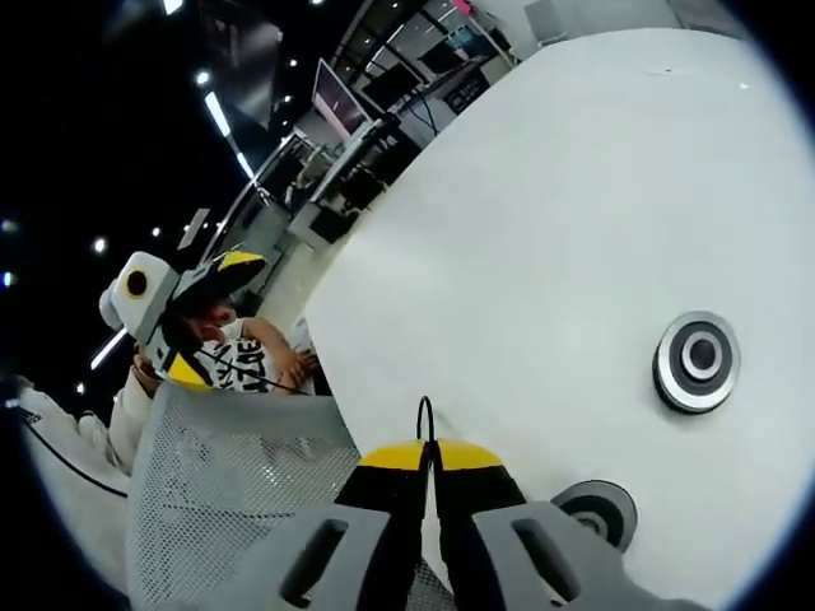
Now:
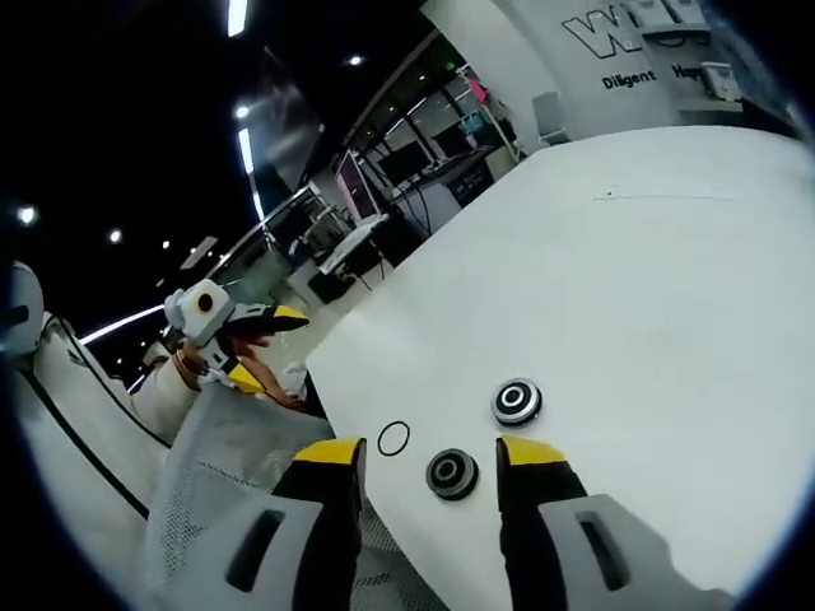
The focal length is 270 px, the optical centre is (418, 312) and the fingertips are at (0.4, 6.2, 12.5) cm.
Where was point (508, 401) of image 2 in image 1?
[694, 368]
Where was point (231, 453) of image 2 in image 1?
[202, 475]
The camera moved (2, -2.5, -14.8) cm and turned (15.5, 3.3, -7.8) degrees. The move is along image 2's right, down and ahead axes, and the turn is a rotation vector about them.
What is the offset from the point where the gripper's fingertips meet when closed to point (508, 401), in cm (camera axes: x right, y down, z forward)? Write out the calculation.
In image 1: (694, 368)
Lens distortion: too large to triangulate
Depth ≈ 20.4 cm
Right of the camera ≈ 7.4 cm
Down from the camera ≈ 7.3 cm
From the fingertips = (right, down, depth) - fingertips = (7.4, 7.3, 20.4) - (0.4, 6.2, 12.5) = (7.0, 1.1, 7.9) cm
Would closing now pinch that exact spot? no
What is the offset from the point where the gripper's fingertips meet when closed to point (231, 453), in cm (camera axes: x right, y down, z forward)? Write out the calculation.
In image 1: (202, 475)
Lens distortion: too large to triangulate
Depth ≈ 21.8 cm
Right of the camera ≈ -21.1 cm
Down from the camera ≈ 15.9 cm
From the fingertips = (right, down, depth) - fingertips = (-21.1, 15.9, 21.8) - (0.4, 6.2, 12.5) = (-21.5, 9.7, 9.3) cm
Would closing now pinch that exact spot? no
